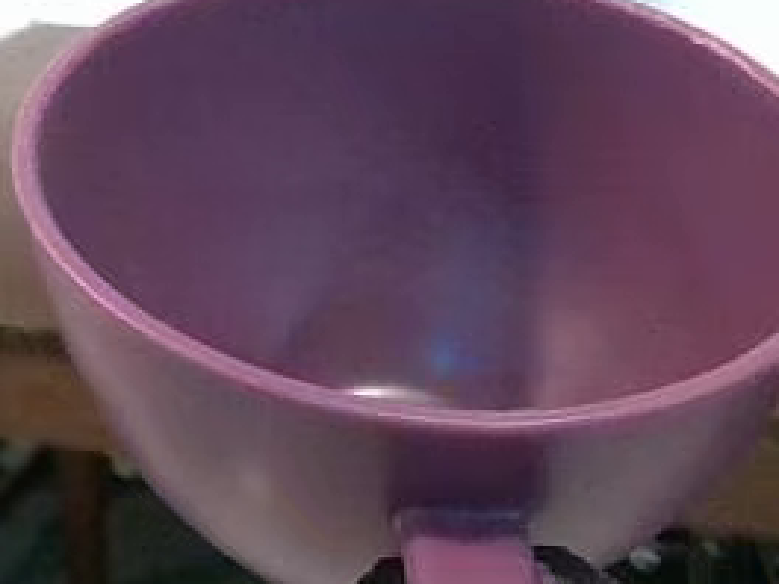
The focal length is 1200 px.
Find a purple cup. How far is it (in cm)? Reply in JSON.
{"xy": [444, 266], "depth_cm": 17.8}
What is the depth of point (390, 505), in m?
0.109
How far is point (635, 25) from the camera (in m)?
0.148
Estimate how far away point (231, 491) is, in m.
0.118
